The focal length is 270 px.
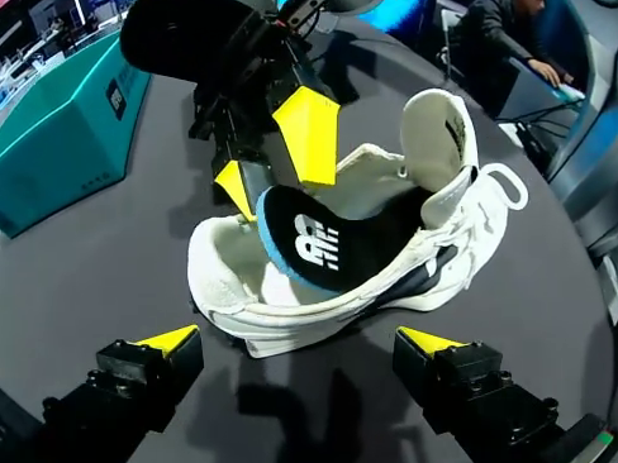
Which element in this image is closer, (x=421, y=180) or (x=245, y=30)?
(x=245, y=30)

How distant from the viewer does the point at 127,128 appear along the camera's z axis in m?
0.31

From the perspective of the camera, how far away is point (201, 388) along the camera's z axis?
18.2cm

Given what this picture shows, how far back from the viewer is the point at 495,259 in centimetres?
24.0

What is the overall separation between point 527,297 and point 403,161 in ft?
0.74

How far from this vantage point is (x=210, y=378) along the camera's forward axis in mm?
187

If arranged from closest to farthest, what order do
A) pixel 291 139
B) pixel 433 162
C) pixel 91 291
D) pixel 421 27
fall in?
1. pixel 291 139
2. pixel 433 162
3. pixel 91 291
4. pixel 421 27

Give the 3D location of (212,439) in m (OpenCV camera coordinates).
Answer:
(-0.080, 0.170, 0.160)

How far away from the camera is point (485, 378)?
5.8 centimetres

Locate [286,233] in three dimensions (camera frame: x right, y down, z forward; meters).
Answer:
(-0.009, 0.001, 0.111)

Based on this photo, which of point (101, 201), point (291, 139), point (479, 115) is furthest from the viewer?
point (479, 115)

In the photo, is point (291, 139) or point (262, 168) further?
point (262, 168)

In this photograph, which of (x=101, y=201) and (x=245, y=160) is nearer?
(x=245, y=160)

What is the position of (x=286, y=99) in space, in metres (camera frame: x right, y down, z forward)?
(-0.010, -0.061, 0.114)

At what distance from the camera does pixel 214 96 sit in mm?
148

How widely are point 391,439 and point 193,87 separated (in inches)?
22.14

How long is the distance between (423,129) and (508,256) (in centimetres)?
21.7

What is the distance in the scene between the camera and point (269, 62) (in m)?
0.13

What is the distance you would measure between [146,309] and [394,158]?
0.803ft

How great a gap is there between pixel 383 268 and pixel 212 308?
9.2cm

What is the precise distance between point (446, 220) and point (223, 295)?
121mm

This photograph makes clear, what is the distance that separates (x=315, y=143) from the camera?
0.11 meters

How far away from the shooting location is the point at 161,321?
0.21m
